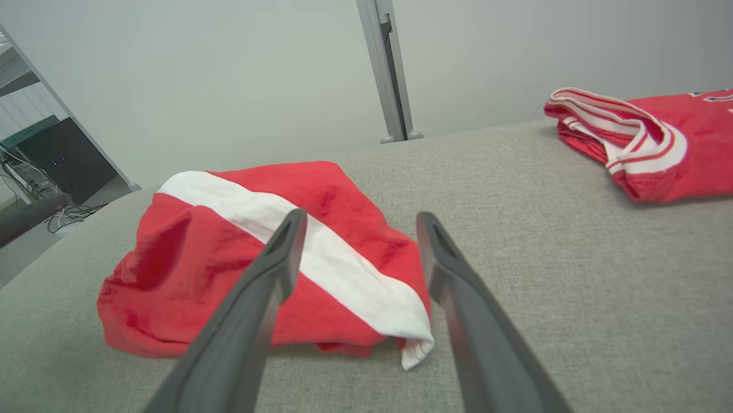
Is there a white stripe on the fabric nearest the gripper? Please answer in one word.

Yes

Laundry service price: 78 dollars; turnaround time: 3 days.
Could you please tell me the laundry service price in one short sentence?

The laundry service price is 78 dollars.

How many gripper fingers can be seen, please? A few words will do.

Two gripper fingers

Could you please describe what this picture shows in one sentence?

A gripper's two dark fingers reach toward a crumpled red and white cloth on a grey surface, with another red and white cloth item at the right and a pale panel behind.

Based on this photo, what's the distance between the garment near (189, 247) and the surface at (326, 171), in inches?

4.4

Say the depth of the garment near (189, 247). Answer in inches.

7.8

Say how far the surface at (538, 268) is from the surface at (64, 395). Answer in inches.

15.3

